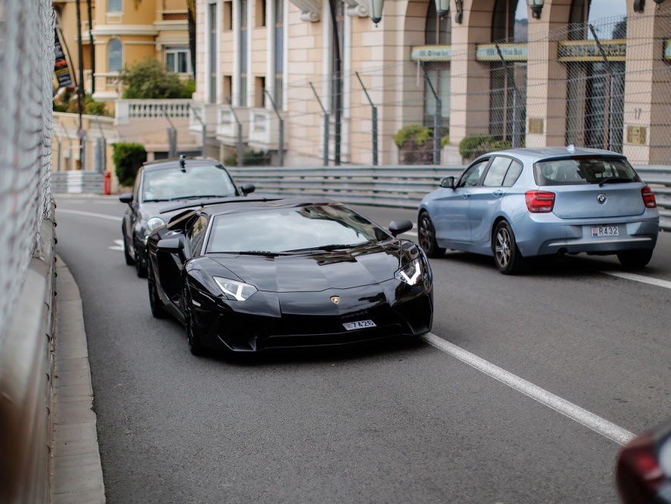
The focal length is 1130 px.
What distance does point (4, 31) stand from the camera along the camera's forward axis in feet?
10.6

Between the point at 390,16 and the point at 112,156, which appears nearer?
the point at 390,16

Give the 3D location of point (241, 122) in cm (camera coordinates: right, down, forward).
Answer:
(-376, -516, 4509)

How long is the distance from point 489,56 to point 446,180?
15.0 m

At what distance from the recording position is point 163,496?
5.56 meters

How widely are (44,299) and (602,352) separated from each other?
17.9 ft

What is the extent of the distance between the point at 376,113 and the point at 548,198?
48.2 feet

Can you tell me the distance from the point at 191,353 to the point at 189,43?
58.4 metres

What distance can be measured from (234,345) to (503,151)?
21.7 ft

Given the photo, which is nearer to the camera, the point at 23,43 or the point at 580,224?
the point at 23,43

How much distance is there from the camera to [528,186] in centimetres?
1334

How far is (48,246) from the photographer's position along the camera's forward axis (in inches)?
308

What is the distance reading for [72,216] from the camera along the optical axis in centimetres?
3044

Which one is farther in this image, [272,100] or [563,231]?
[272,100]

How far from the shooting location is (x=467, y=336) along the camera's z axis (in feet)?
31.7

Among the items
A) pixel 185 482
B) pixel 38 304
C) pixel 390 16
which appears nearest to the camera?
pixel 38 304

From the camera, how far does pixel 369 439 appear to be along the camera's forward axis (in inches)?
255

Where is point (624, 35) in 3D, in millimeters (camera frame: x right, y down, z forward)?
(6053, -4522, 23928)

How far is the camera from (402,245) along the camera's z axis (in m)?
9.74

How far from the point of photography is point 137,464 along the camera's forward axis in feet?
20.2

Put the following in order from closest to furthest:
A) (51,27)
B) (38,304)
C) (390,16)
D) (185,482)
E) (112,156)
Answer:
(38,304), (185,482), (51,27), (390,16), (112,156)

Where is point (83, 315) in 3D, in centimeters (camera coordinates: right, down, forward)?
(-265, 67, 1183)

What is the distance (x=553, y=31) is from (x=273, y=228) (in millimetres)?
17812
